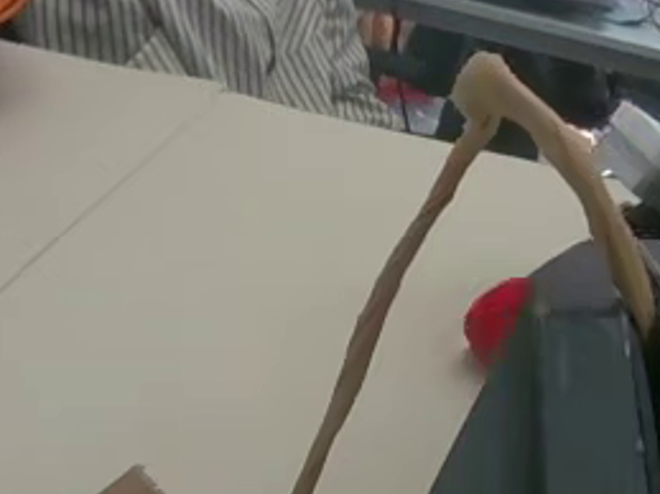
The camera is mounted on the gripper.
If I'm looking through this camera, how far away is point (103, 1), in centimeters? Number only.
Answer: 96.9
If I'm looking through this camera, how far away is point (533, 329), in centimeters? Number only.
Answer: 7.3
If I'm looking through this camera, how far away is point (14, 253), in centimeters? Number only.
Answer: 56.6
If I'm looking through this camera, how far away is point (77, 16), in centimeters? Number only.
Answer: 98.0
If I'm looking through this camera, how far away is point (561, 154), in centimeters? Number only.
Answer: 9.3
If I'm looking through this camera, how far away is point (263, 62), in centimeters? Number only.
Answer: 101.6
